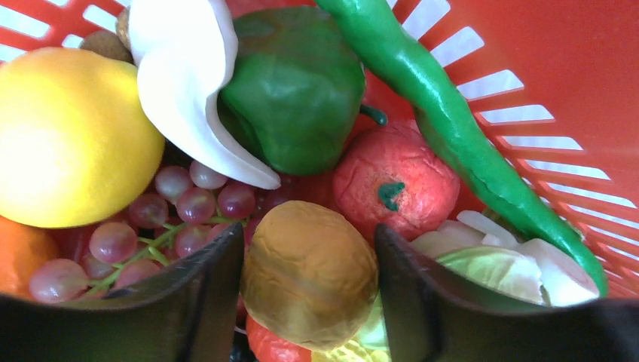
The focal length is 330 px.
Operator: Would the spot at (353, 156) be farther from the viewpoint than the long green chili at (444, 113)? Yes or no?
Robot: yes
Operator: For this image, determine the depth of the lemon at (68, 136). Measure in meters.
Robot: approximately 0.115 meters
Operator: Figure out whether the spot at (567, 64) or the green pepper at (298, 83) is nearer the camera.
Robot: the spot at (567, 64)
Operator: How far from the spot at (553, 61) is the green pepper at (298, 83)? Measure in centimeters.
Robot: approximately 7.9 centimeters
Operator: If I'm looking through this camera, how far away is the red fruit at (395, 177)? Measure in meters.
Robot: approximately 0.143 meters
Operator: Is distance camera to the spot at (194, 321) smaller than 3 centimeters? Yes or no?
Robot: no
